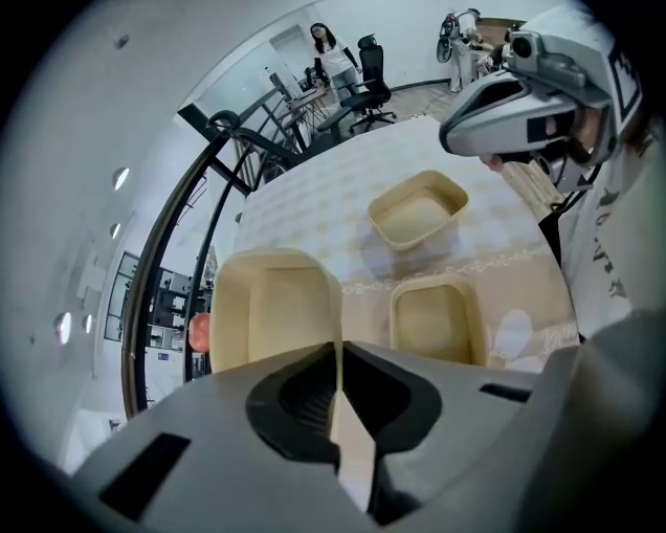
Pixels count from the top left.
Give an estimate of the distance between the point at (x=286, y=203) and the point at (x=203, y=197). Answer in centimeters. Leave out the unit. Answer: 451.9
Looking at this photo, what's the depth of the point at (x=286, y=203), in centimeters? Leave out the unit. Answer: 46.7
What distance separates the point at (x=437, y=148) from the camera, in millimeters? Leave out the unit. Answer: 309
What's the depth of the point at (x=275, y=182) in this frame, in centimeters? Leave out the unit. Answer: 55.7
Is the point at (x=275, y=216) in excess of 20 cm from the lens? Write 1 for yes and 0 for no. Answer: 1
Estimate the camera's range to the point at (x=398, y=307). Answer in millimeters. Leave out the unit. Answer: 236
